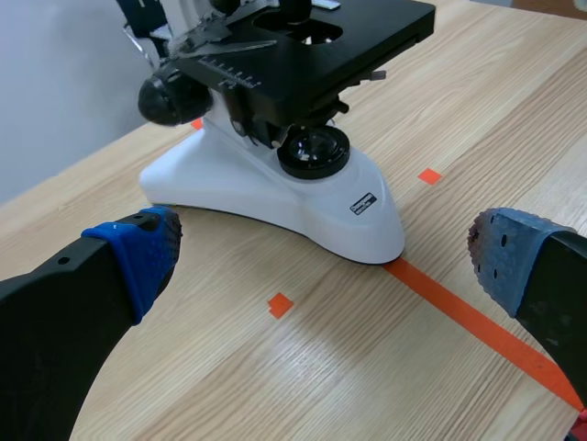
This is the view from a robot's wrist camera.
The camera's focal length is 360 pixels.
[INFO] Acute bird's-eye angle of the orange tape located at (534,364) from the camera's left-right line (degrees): 49
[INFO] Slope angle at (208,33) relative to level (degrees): 6
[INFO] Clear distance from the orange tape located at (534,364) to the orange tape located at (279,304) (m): 0.089
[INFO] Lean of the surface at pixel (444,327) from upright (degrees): 90
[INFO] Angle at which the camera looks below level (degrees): 49
